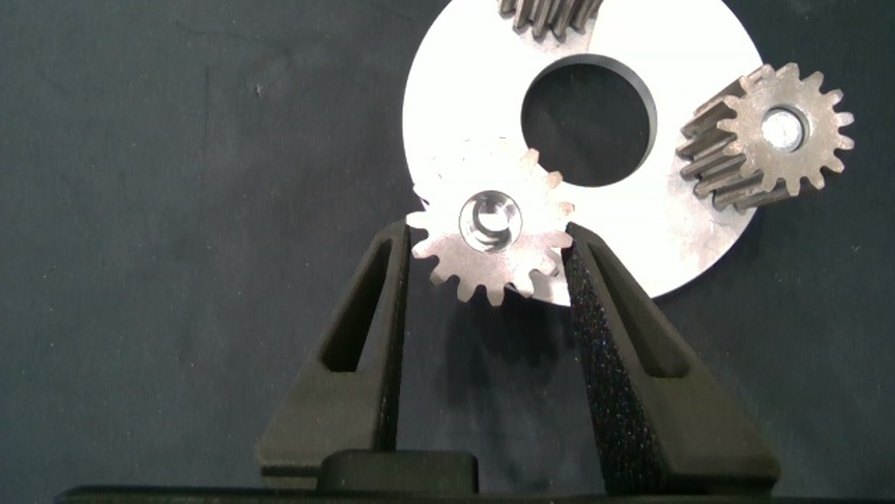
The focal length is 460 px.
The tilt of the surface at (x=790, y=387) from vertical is 90°.
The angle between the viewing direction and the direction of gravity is 4°.
